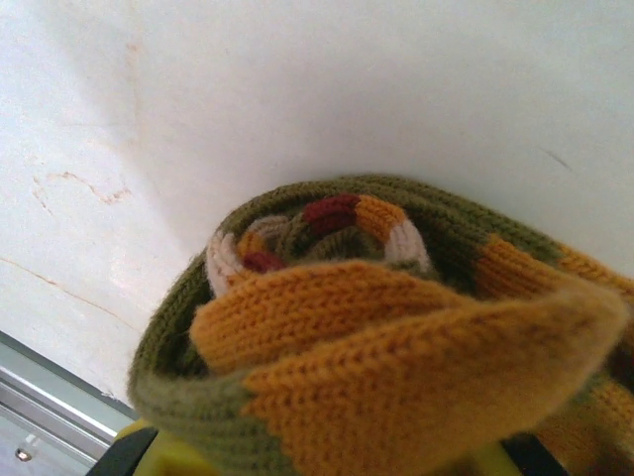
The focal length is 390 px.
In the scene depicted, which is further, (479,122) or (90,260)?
(90,260)

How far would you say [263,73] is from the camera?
2.75 inches

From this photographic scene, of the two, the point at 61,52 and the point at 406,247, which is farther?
the point at 61,52

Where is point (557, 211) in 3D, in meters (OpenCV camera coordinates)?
(0.040, -0.004, 0.065)

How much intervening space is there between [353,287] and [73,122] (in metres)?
0.080

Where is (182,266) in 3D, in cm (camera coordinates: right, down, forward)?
(-3.6, 0.8, 10.4)

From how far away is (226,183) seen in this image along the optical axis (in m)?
0.085

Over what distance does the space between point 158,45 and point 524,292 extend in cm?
7.9

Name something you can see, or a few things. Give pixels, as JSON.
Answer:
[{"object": "olive sock", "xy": [396, 328]}]

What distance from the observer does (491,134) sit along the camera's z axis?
0.062 meters

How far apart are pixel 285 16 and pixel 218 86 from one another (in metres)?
0.019

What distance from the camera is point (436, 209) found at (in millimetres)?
66

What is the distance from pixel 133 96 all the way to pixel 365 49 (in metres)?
0.051

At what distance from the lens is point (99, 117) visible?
8.8 cm

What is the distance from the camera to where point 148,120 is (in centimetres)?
8.4

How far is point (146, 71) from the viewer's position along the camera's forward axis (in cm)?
7.8

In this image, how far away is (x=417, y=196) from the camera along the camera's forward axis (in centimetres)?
6.8

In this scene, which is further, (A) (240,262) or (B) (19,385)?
(B) (19,385)
